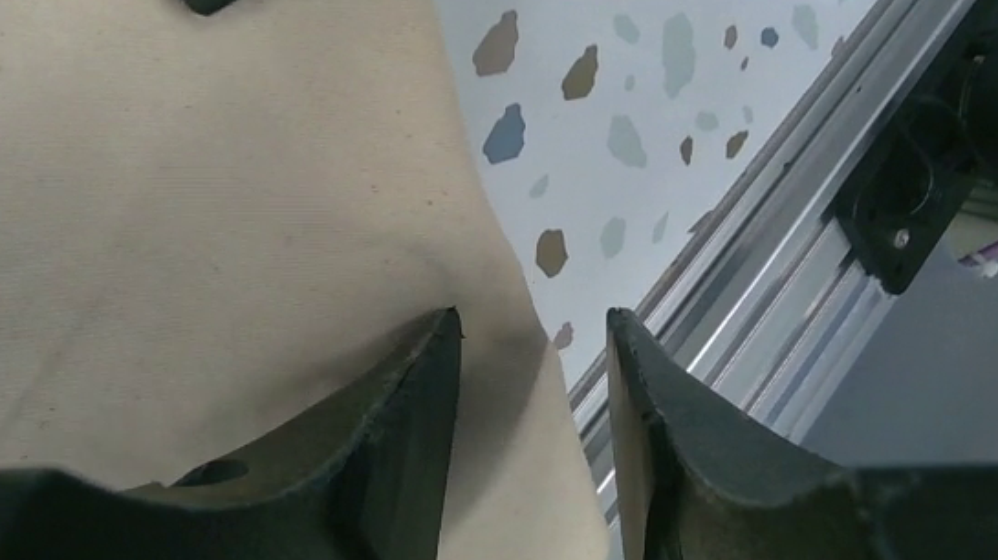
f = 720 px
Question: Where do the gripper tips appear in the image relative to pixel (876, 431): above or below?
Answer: above

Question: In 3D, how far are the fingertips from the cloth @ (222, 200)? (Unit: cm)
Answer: 6.4

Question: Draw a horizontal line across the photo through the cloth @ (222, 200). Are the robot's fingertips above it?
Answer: no

